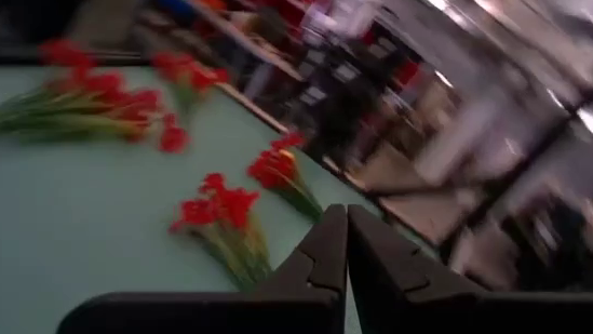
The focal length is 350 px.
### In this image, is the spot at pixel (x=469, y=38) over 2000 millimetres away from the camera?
Yes.

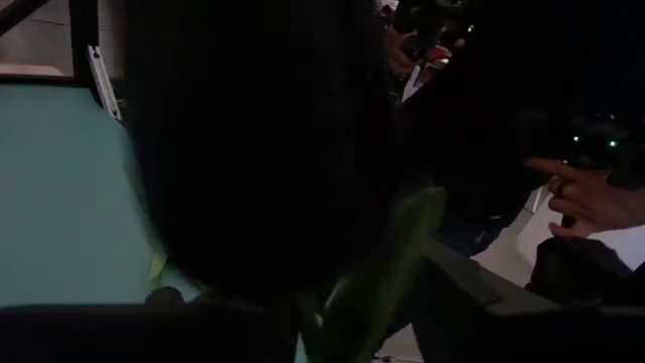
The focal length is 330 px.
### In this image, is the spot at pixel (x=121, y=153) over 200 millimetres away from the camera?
Yes.

